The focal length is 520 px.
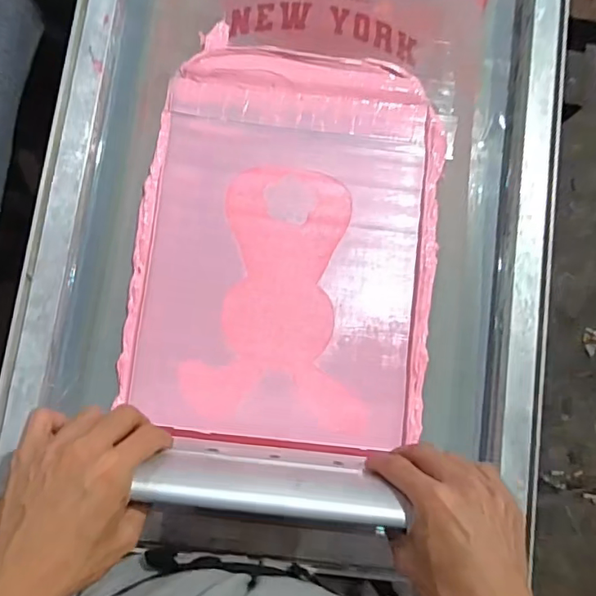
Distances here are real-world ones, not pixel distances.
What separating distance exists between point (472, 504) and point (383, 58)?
431 millimetres

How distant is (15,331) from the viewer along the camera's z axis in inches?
16.56

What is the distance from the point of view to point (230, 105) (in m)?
0.51

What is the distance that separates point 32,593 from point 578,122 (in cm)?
181.4

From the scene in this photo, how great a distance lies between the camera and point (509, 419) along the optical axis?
47.3cm

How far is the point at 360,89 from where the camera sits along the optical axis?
52.9cm

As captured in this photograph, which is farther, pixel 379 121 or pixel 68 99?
pixel 379 121

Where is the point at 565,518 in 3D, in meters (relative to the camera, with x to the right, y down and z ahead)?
(0.722, 0.604, 1.445)

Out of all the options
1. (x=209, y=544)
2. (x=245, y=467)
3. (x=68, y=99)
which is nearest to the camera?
(x=245, y=467)

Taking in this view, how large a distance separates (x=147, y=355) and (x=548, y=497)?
1.40 m

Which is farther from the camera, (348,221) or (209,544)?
(348,221)

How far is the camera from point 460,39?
1.851 ft

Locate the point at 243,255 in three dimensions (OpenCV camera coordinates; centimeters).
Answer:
(-5.3, -3.9, 49.0)

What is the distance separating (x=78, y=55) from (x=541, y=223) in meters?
0.46

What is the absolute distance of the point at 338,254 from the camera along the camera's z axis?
1.661 ft

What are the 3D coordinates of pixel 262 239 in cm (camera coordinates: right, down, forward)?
(-3.5, -5.4, 49.5)

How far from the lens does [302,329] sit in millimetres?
491

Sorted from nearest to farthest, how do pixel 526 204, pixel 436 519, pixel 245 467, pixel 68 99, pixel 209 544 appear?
pixel 436 519
pixel 245 467
pixel 209 544
pixel 68 99
pixel 526 204

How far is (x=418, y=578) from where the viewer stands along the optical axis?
0.34 metres

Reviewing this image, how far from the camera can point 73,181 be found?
44.7cm

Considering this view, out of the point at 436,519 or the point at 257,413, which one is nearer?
the point at 436,519

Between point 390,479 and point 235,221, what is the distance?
26.7 cm

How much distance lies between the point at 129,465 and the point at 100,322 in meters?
0.18
